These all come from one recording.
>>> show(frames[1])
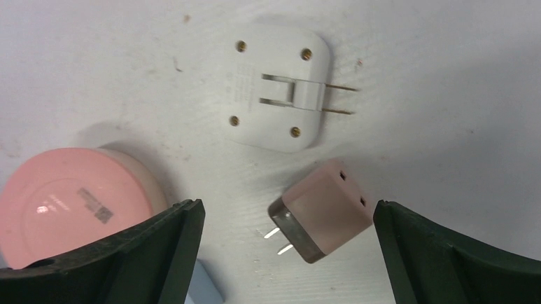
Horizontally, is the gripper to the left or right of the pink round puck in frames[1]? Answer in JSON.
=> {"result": "right"}
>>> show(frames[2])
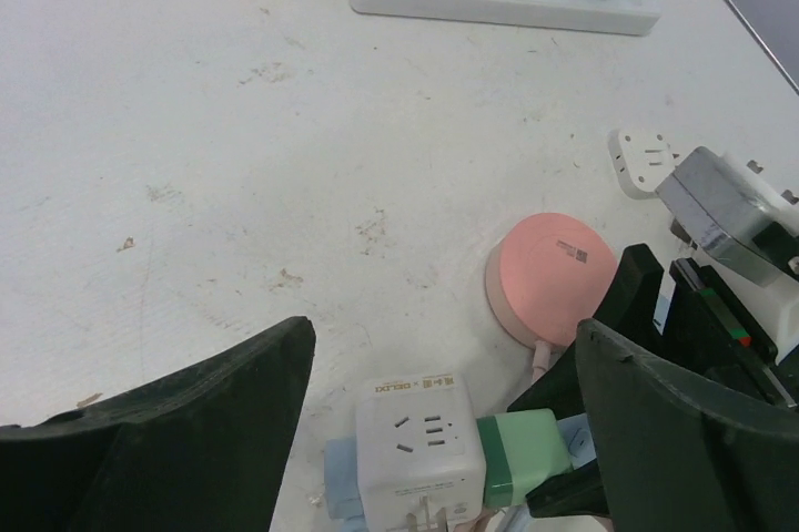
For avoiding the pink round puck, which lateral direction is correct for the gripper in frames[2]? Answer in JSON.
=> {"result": "left"}
